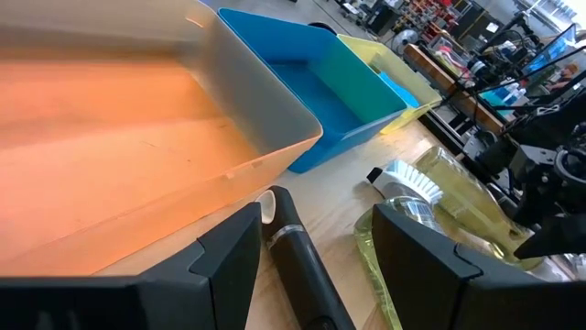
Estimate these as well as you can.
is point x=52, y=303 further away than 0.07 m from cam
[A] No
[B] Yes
A
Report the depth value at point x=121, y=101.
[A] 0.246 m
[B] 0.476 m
A
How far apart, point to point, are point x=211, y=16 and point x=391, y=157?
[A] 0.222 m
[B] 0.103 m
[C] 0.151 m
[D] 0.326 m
D
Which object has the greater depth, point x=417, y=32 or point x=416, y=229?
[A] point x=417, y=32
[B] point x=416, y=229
A
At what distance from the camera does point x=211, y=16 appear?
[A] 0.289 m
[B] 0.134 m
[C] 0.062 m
A
